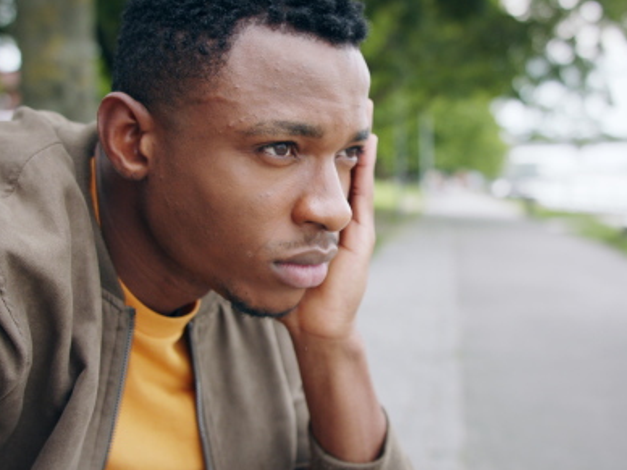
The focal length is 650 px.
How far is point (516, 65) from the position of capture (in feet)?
53.0

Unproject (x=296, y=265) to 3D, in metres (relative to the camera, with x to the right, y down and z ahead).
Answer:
(-0.04, 0.07, 1.52)

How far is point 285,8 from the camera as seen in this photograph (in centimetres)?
140

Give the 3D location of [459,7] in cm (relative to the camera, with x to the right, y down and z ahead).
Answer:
(202, -315, 883)

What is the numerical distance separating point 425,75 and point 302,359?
20260 millimetres

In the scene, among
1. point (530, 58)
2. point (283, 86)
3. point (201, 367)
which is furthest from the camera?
point (530, 58)

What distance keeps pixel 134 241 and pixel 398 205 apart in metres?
23.6

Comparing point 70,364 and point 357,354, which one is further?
point 357,354

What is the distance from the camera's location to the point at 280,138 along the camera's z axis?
141 centimetres

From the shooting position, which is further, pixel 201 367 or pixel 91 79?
pixel 91 79

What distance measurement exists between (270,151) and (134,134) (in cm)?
32

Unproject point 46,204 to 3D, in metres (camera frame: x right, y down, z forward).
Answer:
(-0.53, -0.06, 1.37)

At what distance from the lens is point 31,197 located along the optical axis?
138cm

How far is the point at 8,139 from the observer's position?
4.92ft

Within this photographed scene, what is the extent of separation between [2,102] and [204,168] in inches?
1068

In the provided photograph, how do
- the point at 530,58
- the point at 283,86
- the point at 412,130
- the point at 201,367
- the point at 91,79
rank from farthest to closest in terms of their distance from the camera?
the point at 412,130 → the point at 530,58 → the point at 91,79 → the point at 201,367 → the point at 283,86

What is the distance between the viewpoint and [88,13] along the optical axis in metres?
4.51

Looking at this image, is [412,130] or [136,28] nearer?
[136,28]

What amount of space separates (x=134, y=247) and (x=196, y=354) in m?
0.31

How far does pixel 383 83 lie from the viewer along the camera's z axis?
19.6 m

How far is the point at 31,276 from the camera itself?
1258mm

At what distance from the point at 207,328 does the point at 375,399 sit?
1.57 ft

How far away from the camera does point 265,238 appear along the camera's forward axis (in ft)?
4.80
